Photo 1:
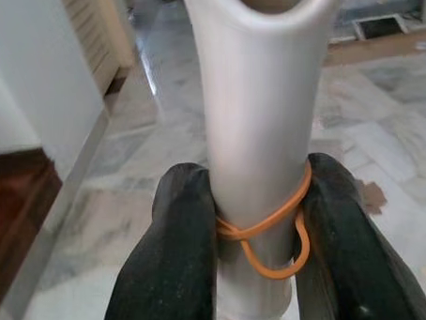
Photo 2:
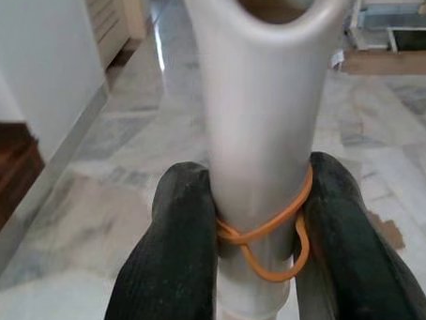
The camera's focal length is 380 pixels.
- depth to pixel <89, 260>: 40.1 inches
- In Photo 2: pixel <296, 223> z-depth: 3.0 inches
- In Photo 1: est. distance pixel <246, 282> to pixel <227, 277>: 0.2 inches
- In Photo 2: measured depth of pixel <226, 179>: 3.0 inches
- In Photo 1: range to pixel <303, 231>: 2.9 inches
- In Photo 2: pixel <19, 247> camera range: 42.0 inches
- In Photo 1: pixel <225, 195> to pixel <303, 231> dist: 0.7 inches
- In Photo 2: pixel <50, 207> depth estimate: 46.6 inches
